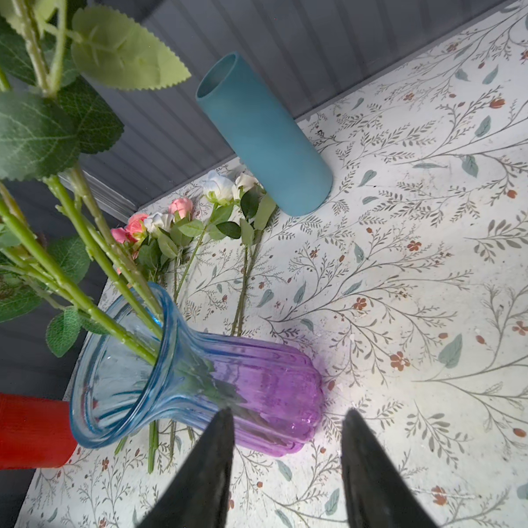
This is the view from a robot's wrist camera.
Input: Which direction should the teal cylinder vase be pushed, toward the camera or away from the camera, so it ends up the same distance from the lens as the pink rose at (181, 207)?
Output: away from the camera
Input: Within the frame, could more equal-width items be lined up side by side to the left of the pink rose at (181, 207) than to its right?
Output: no
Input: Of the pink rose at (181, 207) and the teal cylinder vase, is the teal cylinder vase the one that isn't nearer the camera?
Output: no
